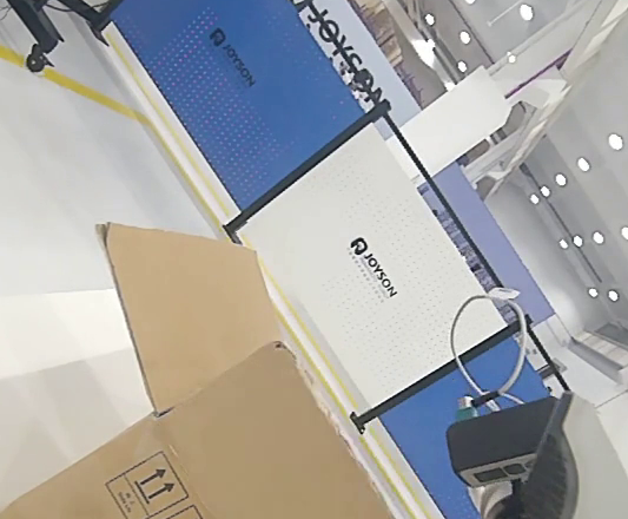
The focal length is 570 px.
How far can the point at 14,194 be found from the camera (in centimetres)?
181.3

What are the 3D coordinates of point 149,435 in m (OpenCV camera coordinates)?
(-0.100, 0.104, 0.324)

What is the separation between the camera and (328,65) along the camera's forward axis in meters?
3.330

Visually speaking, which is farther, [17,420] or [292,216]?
[292,216]

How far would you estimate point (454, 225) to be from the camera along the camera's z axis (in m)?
3.342

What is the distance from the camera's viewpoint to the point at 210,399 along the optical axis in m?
0.320

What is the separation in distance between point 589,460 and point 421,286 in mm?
3207

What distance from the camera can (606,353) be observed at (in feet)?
22.457

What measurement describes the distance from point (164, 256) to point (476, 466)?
0.249 metres

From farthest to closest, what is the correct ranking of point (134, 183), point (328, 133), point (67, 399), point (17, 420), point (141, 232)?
point (328, 133), point (134, 183), point (67, 399), point (17, 420), point (141, 232)

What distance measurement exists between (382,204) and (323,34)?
0.994 m

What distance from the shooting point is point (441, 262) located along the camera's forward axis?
3230 millimetres

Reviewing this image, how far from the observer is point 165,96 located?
353.6cm

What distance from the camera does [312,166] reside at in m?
3.359

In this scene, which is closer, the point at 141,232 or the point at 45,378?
the point at 141,232

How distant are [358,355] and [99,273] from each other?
5.989 feet

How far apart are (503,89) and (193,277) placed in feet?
21.635

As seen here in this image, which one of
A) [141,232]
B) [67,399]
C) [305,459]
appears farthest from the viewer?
[67,399]

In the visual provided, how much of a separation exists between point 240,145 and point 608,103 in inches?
199.73

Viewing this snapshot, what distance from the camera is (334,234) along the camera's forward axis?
335.8 centimetres

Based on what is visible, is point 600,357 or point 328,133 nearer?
point 328,133

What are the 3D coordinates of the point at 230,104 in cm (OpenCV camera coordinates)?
(-48.3, -87.5, 345.3)

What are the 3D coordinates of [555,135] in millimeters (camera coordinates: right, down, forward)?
(2984, -1510, 7500)
